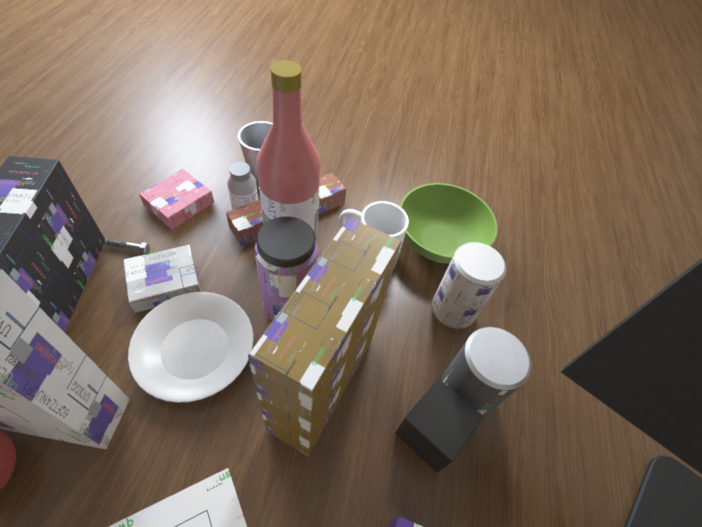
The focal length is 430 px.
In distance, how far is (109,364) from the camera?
53.5cm

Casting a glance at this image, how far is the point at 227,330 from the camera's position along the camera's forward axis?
22.44 inches

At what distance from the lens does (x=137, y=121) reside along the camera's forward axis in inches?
31.86

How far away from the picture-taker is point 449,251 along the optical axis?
27.12 inches

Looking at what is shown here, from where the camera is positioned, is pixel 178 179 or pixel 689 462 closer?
pixel 689 462

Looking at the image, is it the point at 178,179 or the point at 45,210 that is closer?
the point at 45,210

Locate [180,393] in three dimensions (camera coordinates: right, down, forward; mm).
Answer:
(-203, 154, 507)

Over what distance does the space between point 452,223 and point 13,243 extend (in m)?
0.59

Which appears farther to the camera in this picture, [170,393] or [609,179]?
[609,179]

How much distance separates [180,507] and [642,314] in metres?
0.48

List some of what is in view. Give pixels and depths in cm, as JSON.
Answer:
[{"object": "bowl", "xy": [446, 220], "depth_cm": 72.5}, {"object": "bottle", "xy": [241, 185], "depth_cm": 64.1}, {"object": "box", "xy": [322, 334], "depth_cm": 34.5}]

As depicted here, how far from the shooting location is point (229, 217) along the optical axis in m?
0.65

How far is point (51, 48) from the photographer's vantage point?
0.92 m

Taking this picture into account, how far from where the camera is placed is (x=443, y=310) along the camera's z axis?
1.935 feet

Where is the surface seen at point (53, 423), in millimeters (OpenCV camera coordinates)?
(-283, 152, 406)

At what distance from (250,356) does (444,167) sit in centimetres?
60.6

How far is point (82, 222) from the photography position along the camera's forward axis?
1.899ft

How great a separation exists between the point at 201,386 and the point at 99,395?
0.358ft
